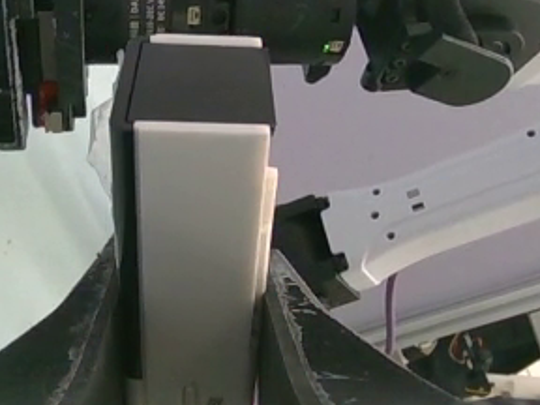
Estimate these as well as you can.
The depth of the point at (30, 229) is 43.8 centimeters.
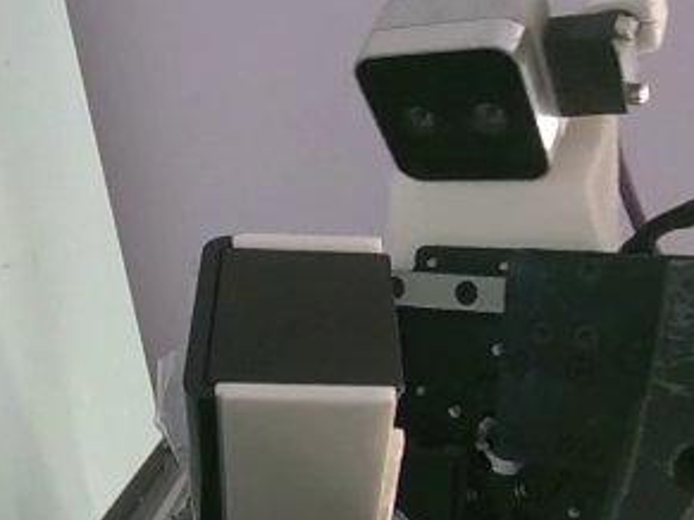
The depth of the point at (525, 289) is 21.2 centimeters.
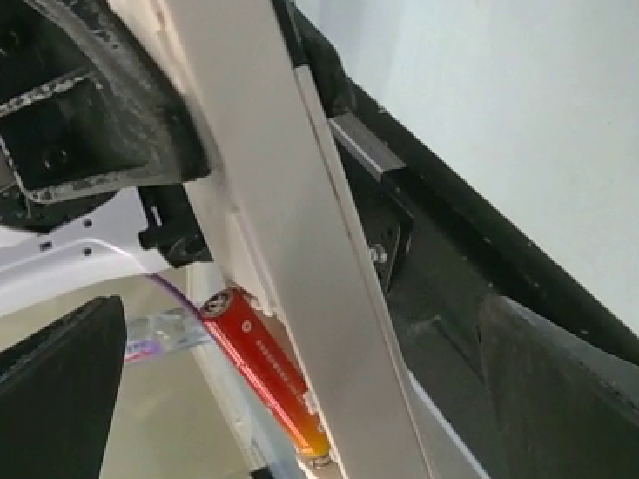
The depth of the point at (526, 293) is 37.9 centimeters.
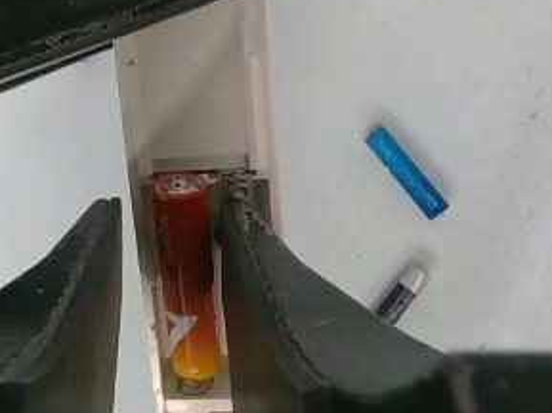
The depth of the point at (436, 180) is 32.5 centimeters.
